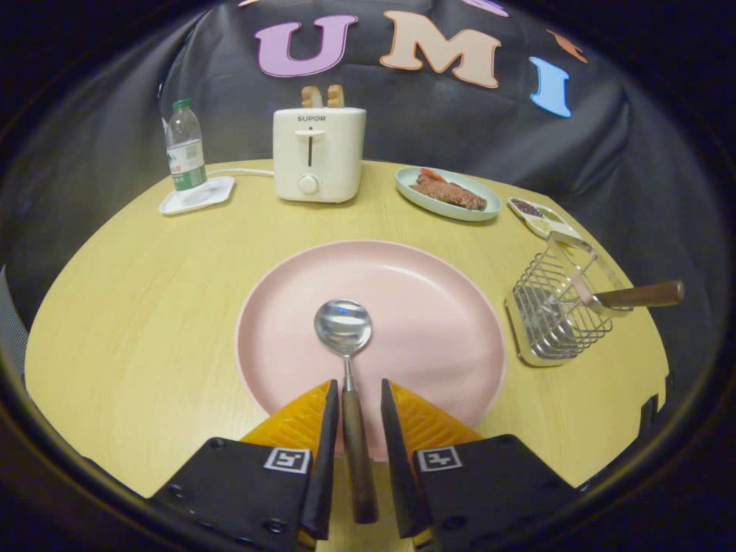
the spot at pixel (428, 357) camera distance: 0.183 m
distance camera to the spot at pixel (563, 184): 0.641 m
estimated depth of the spot at pixel (358, 460): 0.090 m
the spot at pixel (223, 339) depth value: 0.179 m
